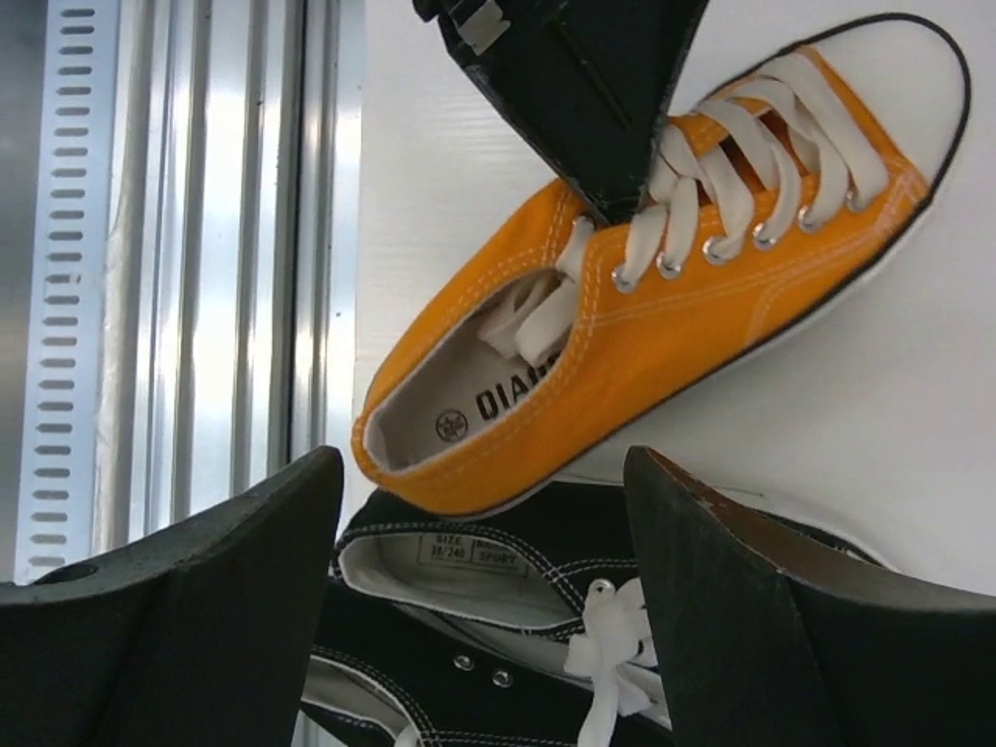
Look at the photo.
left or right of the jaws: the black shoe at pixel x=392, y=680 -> left
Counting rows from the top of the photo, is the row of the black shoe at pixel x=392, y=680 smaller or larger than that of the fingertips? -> larger
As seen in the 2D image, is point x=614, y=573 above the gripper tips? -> no
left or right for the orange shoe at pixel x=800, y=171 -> right
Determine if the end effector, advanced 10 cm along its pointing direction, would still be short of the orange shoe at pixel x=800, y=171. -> no
